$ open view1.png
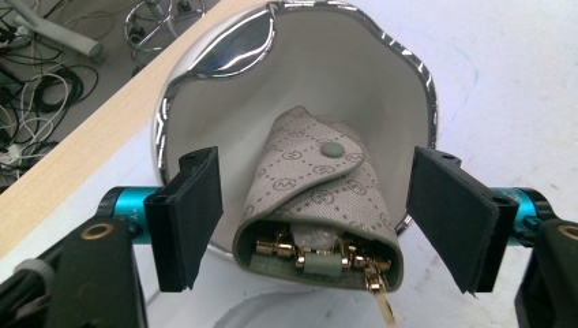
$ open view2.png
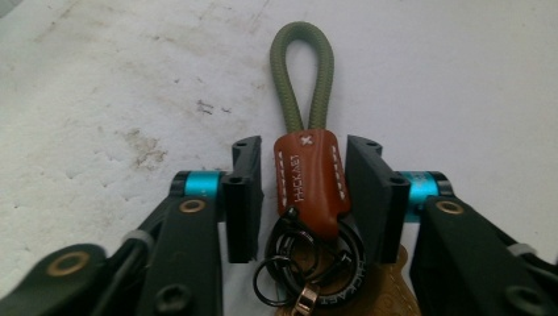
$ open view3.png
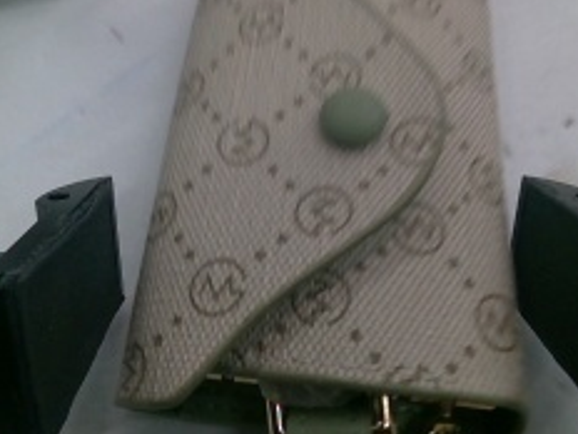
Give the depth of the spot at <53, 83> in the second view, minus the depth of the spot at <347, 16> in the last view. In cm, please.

3.9

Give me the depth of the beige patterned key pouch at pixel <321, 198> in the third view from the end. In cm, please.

10.8

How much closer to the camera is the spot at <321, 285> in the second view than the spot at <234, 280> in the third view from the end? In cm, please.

9.6

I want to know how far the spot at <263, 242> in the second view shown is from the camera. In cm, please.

10.3

